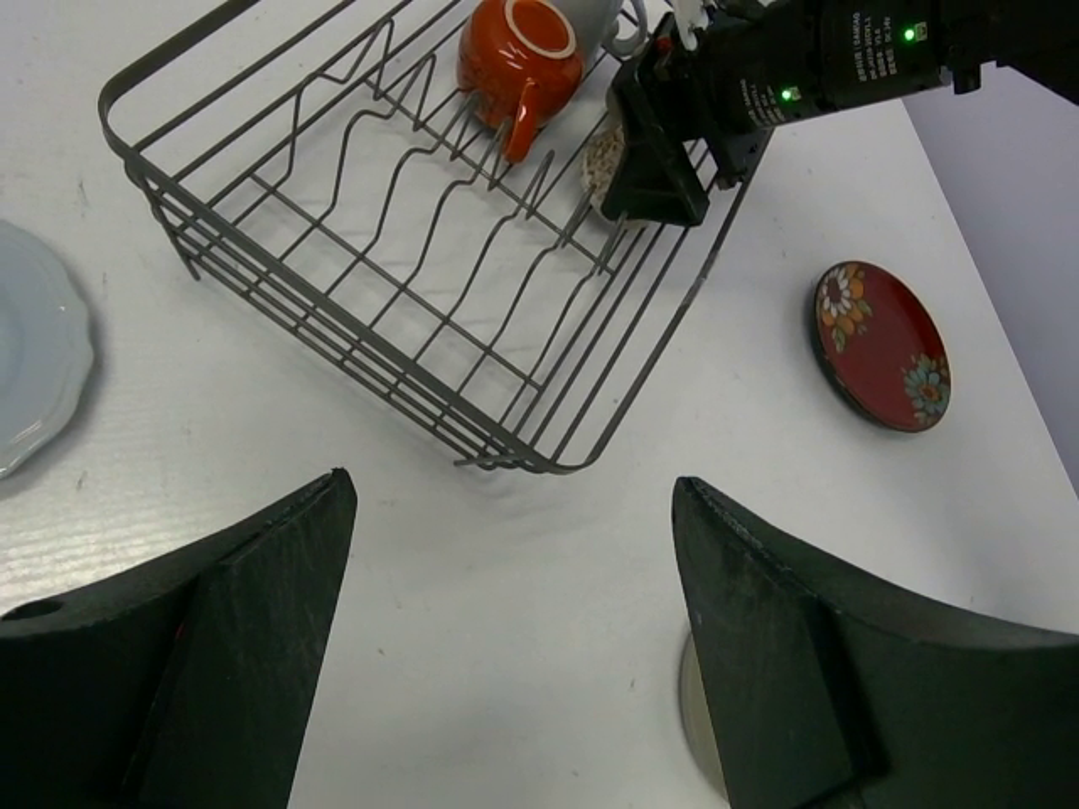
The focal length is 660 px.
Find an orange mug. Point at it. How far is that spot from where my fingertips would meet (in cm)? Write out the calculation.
Where the fingertips would meet: at (510, 487), depth ≈ 14.9 cm
Orange mug: at (523, 59), depth ≈ 40.7 cm
Forward = object depth - fingertip depth = 40.7 - 14.9 = 25.8 cm
Right of the fingertips ≈ -0.3 cm
Down from the fingertips ≈ -23.5 cm
Straight-line distance = sqrt(forward^2 + right^2 + down^2) = sqrt(25.8^2 + (-0.3)^2 + (-23.5)^2) = 34.9 cm
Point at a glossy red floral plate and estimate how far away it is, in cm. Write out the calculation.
Pixel: (879, 344)
Opposite edges: (824, 274), (937, 423)
Size in pixels = sqrt((937 - 824)^2 + (423 - 274)^2) = 187 px
True size ≈ 16.1 cm
Depth = focal length * true size / size in pixels = 660 * 16.1 / 187 = 56.8 cm
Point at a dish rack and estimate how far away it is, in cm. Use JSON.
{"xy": [324, 176], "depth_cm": 40.9}
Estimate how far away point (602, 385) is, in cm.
45.0
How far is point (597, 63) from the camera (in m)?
0.550
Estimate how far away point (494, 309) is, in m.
0.431
